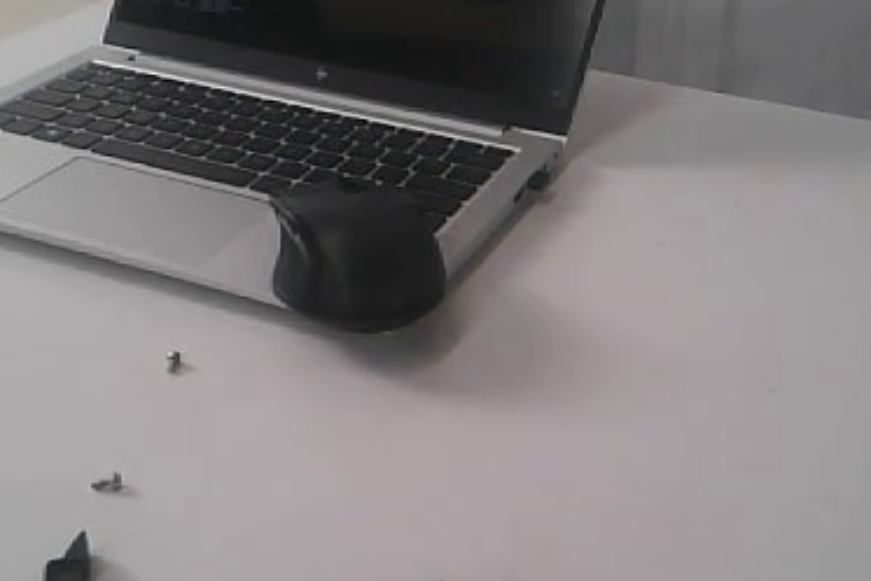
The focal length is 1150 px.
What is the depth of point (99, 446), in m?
0.40
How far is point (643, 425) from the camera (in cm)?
42.6
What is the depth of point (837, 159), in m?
0.64
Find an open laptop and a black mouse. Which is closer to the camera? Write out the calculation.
Open laptop: at (283, 117), depth ~ 61.8 cm
Black mouse: at (358, 255), depth ~ 44.0 cm
Compare the depths: 44.0 < 61.8
Closer to the camera: black mouse
